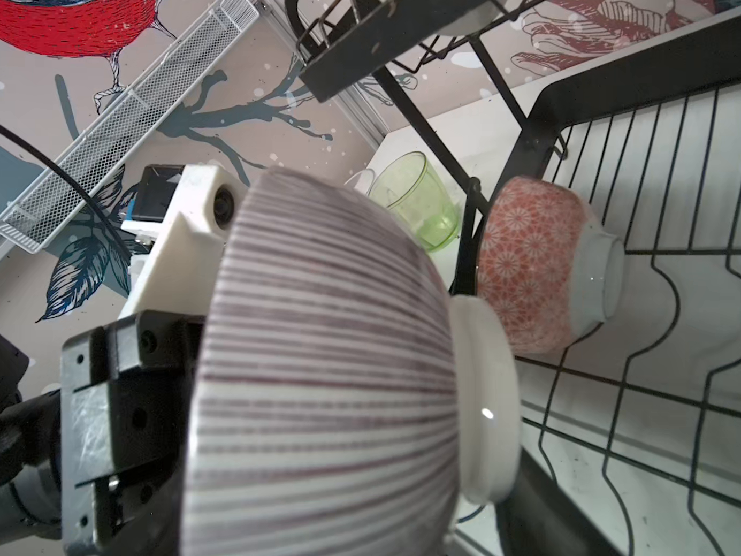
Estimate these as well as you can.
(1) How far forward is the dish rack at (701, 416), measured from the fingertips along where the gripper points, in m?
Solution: roughly 0.062 metres
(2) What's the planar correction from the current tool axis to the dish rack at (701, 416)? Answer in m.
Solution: right by 0.174 metres; down by 0.065 metres
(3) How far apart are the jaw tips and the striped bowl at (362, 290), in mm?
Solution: roughly 48 millimetres
